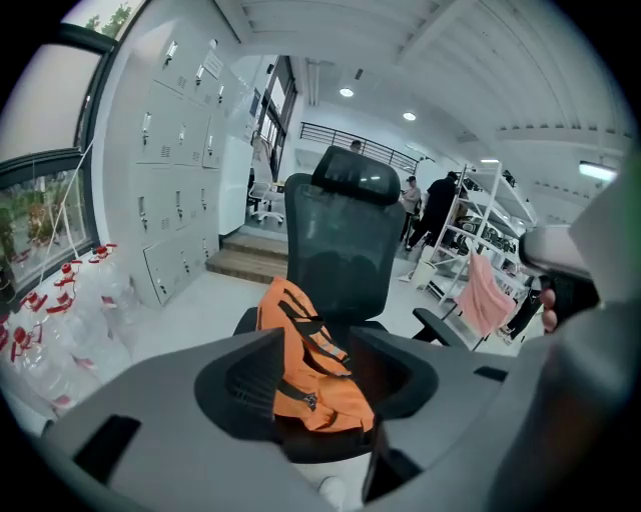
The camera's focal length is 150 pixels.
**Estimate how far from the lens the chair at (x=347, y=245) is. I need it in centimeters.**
56.9

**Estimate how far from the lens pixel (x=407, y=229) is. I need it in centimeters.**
322.5

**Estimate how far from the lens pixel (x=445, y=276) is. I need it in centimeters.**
215.3

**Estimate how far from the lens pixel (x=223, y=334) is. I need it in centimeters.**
82.5

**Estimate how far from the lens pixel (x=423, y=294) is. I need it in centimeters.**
187.8

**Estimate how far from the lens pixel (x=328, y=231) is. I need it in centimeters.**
54.6

